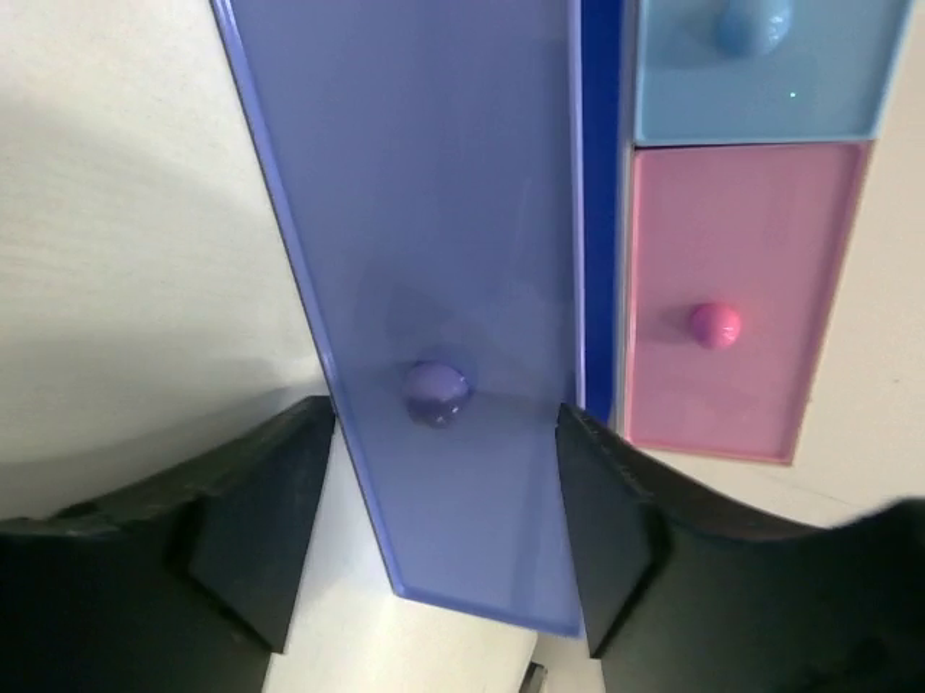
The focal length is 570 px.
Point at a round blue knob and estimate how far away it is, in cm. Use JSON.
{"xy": [753, 28], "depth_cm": 17.9}
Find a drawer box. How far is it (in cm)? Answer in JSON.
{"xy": [733, 71], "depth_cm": 18.6}
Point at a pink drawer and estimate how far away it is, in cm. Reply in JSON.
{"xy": [740, 227], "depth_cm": 21.7}
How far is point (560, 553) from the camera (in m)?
0.17
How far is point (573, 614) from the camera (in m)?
0.19
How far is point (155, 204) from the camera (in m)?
0.11
